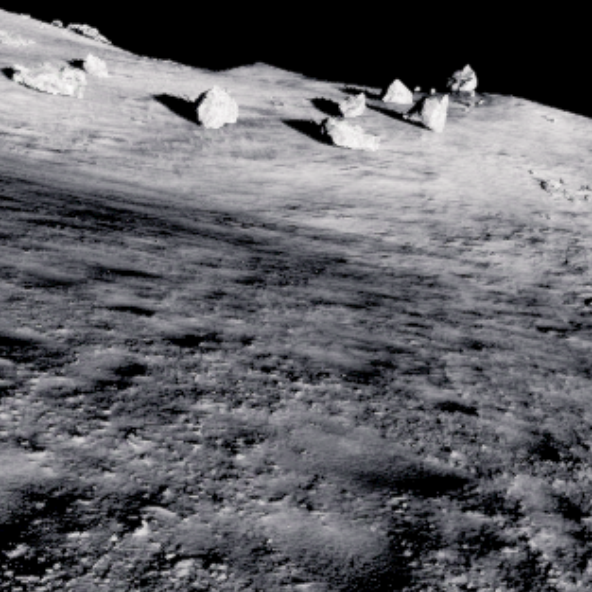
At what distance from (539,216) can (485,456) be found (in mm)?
28708

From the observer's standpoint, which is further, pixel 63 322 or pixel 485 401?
pixel 485 401

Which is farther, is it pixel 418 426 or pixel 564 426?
pixel 564 426

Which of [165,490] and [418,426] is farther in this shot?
[418,426]

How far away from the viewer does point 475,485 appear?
5.41 metres

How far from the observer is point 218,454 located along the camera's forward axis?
179 inches

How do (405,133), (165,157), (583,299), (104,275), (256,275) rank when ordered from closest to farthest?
1. (104,275)
2. (256,275)
3. (583,299)
4. (165,157)
5. (405,133)

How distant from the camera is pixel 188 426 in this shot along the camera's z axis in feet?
15.9

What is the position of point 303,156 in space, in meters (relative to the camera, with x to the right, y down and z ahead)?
(0.21, -7.41, 33.18)

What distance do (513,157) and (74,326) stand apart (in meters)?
43.6

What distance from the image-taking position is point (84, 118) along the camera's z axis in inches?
1183

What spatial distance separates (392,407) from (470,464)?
1142mm

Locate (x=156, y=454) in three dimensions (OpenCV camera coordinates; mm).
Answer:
(-1032, 1161, 4260)

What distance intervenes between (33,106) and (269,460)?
29921 mm

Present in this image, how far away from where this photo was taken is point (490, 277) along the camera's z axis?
20.2m

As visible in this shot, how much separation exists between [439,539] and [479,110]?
6450 centimetres

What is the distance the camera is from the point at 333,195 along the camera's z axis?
27.7m

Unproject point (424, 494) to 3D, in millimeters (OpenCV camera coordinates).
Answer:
(1012, 1612, 4941)

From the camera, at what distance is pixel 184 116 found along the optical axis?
35.1 metres

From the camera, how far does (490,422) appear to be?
7.22 metres

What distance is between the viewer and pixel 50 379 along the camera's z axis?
16.1ft

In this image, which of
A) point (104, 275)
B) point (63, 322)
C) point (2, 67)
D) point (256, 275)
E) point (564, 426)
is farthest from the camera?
point (2, 67)

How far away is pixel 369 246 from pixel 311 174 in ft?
36.1
